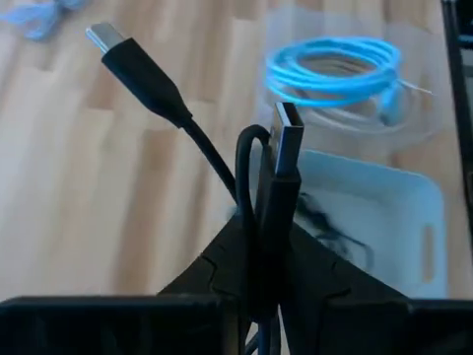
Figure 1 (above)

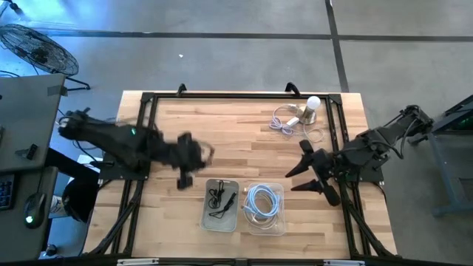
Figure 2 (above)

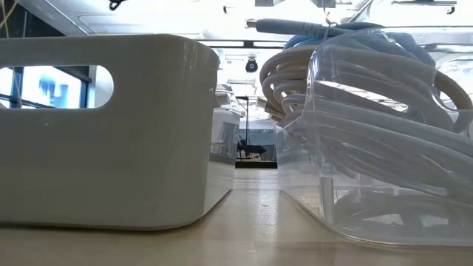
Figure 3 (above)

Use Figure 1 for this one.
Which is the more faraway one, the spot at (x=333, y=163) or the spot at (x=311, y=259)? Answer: The spot at (x=333, y=163)
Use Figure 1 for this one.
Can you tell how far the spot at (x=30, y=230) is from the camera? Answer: 340 mm
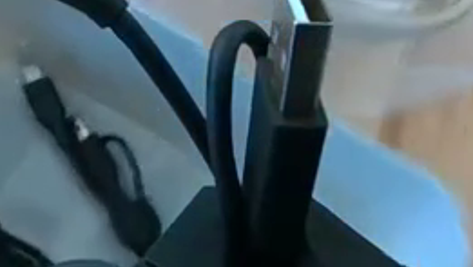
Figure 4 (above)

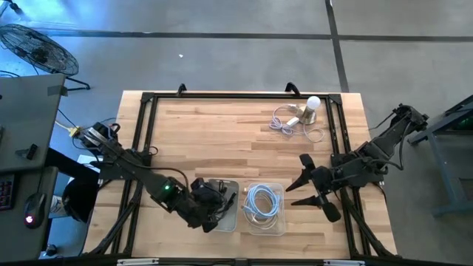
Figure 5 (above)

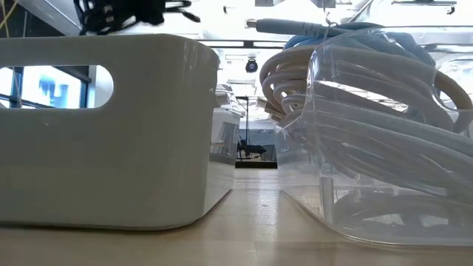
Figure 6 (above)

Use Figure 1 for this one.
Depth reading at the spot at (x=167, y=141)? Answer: 390 mm
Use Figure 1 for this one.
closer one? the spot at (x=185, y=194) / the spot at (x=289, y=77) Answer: The spot at (x=289, y=77)
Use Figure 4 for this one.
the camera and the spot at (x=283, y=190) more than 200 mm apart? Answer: No
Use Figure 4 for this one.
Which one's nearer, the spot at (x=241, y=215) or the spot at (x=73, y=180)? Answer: The spot at (x=241, y=215)
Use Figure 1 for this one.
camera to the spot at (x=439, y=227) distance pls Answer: 305 mm
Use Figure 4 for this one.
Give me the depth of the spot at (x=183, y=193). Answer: 253 mm
